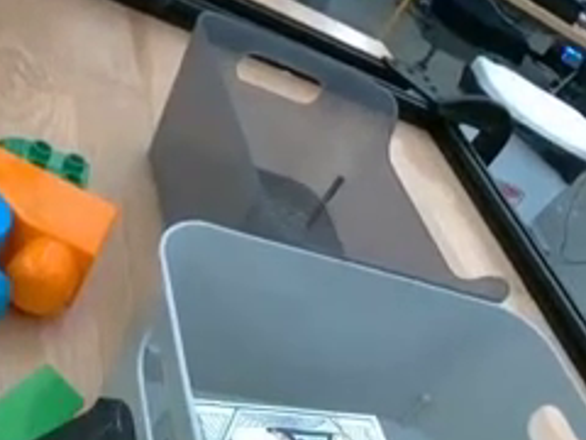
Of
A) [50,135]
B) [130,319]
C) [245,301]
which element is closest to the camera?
[245,301]

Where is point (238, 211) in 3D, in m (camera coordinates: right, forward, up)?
(-0.024, 0.351, 0.003)

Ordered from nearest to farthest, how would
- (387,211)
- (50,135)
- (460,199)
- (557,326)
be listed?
1. (50,135)
2. (387,211)
3. (557,326)
4. (460,199)

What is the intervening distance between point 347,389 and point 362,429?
0.059 metres

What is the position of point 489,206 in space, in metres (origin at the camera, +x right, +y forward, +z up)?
(0.165, 0.666, 0.010)

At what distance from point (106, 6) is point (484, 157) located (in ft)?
1.312

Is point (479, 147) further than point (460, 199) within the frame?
Yes

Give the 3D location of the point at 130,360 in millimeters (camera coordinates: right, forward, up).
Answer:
(-54, 264, -48)

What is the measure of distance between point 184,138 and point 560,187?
1.891m

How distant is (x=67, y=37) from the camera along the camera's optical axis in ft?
1.685

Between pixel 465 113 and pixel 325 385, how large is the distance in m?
0.464

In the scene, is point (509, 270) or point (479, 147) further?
point (479, 147)

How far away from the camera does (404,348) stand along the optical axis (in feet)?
1.159

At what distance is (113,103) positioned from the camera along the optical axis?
481 millimetres

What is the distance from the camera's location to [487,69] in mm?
2219

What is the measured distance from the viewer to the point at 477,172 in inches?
27.26

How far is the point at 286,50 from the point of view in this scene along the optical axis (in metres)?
0.471

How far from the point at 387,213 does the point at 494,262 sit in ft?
0.572

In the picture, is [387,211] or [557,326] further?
[557,326]

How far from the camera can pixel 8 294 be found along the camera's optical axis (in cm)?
29.4

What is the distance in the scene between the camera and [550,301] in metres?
0.580

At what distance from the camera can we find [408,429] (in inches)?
15.16

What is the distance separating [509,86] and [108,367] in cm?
198.7
